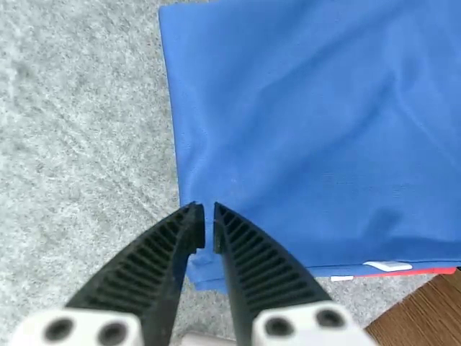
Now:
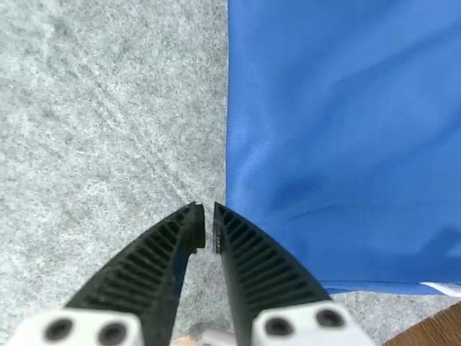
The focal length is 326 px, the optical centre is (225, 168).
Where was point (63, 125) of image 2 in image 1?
[34, 156]
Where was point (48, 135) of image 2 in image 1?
[21, 166]
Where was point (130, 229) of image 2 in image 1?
[104, 245]
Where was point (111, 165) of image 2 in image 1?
[80, 187]
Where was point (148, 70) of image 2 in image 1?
[104, 98]
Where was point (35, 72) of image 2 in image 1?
[5, 111]
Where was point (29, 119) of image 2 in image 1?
[2, 153]
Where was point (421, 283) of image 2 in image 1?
[364, 263]
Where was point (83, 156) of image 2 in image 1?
[55, 181]
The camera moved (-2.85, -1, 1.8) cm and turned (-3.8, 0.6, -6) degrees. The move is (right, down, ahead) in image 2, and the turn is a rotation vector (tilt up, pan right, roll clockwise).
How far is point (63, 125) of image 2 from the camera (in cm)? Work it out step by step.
Same point in image 1: (34, 156)
Lens distortion: small
With the camera's turn undone = (34, 156) rotated by (3.8, -0.6, 6) degrees = (32, 114)
Parallax in x = 32 - 63 = -31 px
Pixels from centre = 32 - 225 = -193 px
Depth = (focal length * move right - pixels from centre * move ahead) / parallax = (326 * (-2.85) - (-193) * 1.8) / (-31) = (-929.1 - (-347.4)) / (-31) = -581.7 / (-31) = 18.8 cm
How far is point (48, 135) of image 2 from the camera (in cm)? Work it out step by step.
Same point in image 1: (21, 166)
Lens distortion: small
With the camera's turn undone = (21, 166) rotated by (3.8, -0.6, 6) degrees = (18, 123)
Parallax in x = 18 - 48 = -30 px
Pixels from centre = 18 - 225 = -207 px
Depth = (focal length * move right - pixels from centre * move ahead) / parallax = (326 * (-2.85) - (-207) * 1.8) / (-30) = (-929.1 - (-372.6)) / (-30) = -556.5 / (-30) = 18.6 cm
